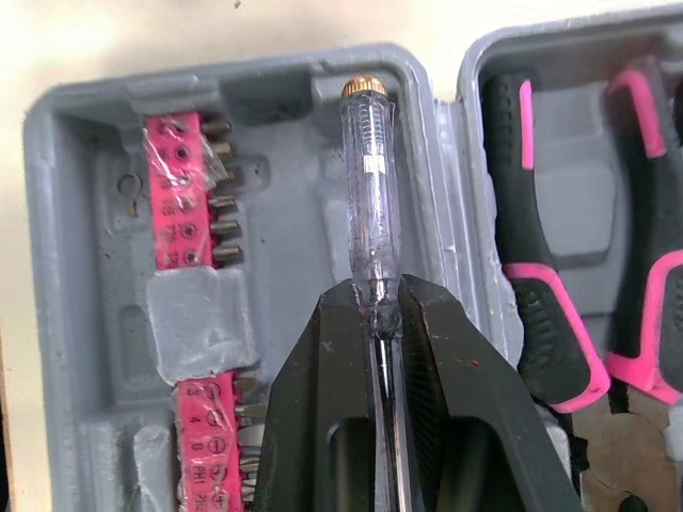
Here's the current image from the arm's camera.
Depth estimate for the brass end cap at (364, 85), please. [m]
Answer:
approximately 0.112 m
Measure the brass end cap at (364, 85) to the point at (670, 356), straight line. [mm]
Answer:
approximately 113 mm
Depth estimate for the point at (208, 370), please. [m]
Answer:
approximately 0.120 m
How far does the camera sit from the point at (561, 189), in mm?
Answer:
approximately 125 mm
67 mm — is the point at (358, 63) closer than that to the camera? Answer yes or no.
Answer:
no
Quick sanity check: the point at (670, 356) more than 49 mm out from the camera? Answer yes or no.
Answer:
yes
